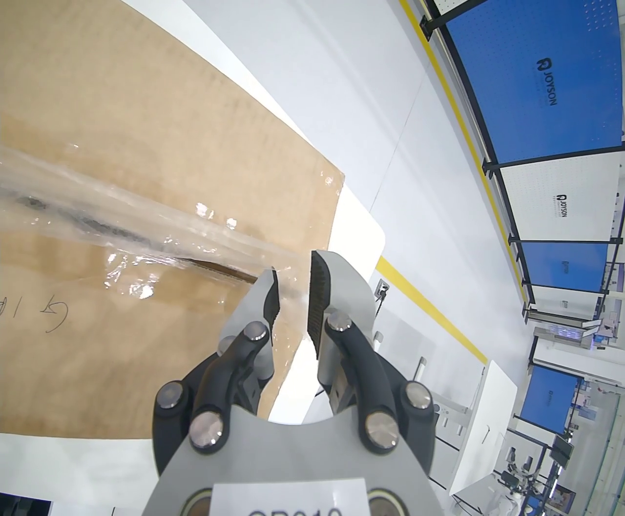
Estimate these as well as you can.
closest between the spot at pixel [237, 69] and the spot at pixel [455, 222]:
The spot at pixel [237, 69]
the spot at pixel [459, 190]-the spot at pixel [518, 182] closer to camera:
The spot at pixel [459, 190]
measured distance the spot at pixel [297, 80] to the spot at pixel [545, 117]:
2.22 m
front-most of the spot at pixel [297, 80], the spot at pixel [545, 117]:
The spot at pixel [297, 80]
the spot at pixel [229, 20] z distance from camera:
0.75 m
